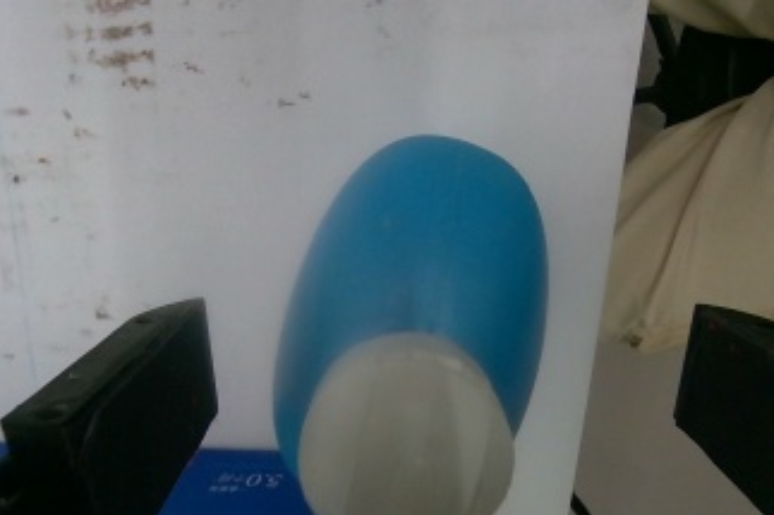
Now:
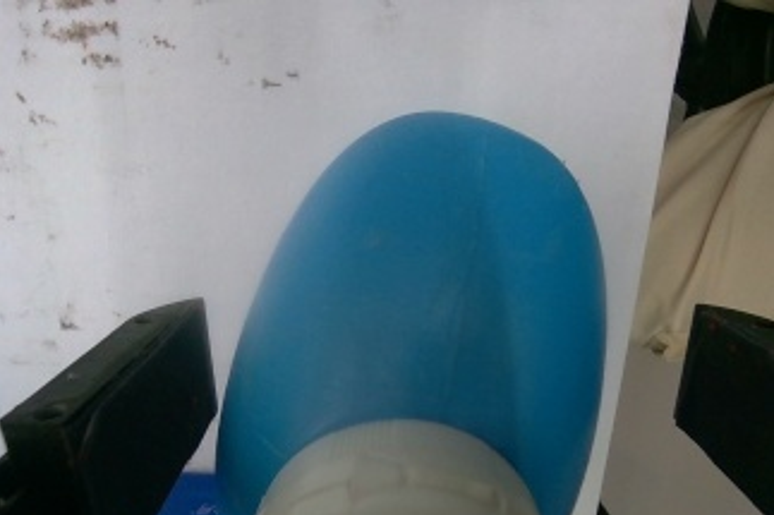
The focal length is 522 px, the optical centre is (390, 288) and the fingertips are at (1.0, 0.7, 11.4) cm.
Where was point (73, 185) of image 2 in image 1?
[110, 191]
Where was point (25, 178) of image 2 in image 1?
[68, 185]
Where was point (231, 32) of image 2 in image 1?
[252, 59]
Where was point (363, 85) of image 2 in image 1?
[365, 105]
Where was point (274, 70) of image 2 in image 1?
[289, 92]
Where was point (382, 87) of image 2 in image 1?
[382, 107]
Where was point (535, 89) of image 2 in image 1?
[513, 110]
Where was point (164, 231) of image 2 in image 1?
[188, 231]
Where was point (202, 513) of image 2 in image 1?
[223, 481]
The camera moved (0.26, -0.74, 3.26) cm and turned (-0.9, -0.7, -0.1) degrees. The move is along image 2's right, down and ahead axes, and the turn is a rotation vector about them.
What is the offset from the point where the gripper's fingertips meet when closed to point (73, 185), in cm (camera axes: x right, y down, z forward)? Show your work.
Match in image 1: (110, 191)
Lens distortion: small
Corrected for the turn = (110, 191) rotated by (0.9, 0.7, 0.1) degrees = (117, 183)
Shift in x = 117 − 73 = 44 px
Pixels from centre = 117 − 390 = -273 px
Depth = (focal length × move right − pixels from centre × move ahead) / shift = (522 × 0.26 − (-273) × 3.26) / 44 = (135.72 − (-889.98)) / 44 = 1025.7 / 44 = 23.3 cm
Right of the camera ≈ -14.3 cm
Down from the camera ≈ -4.7 cm
Offset = (right, down, depth) − fingertips = (-14.3, -4.7, 23.3) − (1.0, 0.7, 11.4) = (-15.3, -5.4, 11.9) cm
Would closing now pinch that exact spot? no
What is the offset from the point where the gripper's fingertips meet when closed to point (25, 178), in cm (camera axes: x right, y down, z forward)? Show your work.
Match in image 1: (68, 185)
Lens distortion: small
Corrected for the turn = (68, 185) rotated by (0.9, 0.7, 0.1) degrees = (76, 177)
Shift in x = 76 − 25 = 51 px
Pixels from centre = 76 − 390 = -314 px
Depth = (focal length × move right − pixels from centre × move ahead) / shift = (522 × 0.26 − (-314) × 3.26) / 51 = (135.72 − (-1023.64)) / 51 = 1159.36 / 51 = 22.7 cm
Right of the camera ≈ -16.1 cm
Down from the camera ≈ -4.9 cm
Offset = (right, down, depth) − fingertips = (-16.1, -4.9, 22.7) − (1.0, 0.7, 11.4) = (-17.1, -5.6, 11.3) cm
Would closing now pinch that exact spot? no
